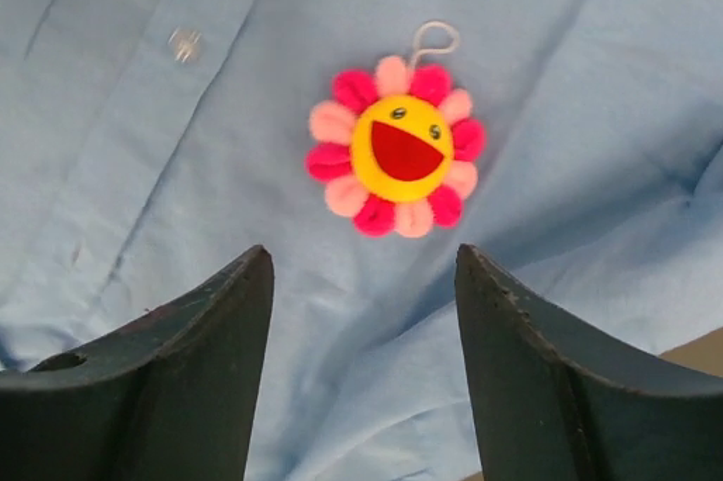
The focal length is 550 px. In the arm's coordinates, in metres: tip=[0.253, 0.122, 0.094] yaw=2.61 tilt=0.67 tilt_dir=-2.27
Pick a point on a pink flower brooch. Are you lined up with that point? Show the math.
Pink flower brooch: pixel (397, 146)
Going straight down, the gripper lands at: (343, 198)
Gap right in the picture ~ 0.020 m
Gap up in the picture ~ 0.020 m
Picture right, in the arm's axes = (cos(yaw), sin(yaw)) = (cos(2.61), sin(2.61)) = (-0.862, 0.507)
Picture up, in the arm's axes = (-sin(yaw), cos(yaw)) = (-0.507, -0.862)
Move = gap right * picture right + gap up * picture up = 0.020 * (-0.862, 0.507) + 0.020 * (-0.507, -0.862) = (-0.027, -0.007) m
Target = tip + move = (0.253, 0.122) + (-0.027, -0.007) = (0.226, 0.115) m
Length of the move = sqrt((-0.027)**2 + (-0.007)**2) = 0.028 m
Lined up (within 0.02 m)? 0.028 >= 0.02, so no
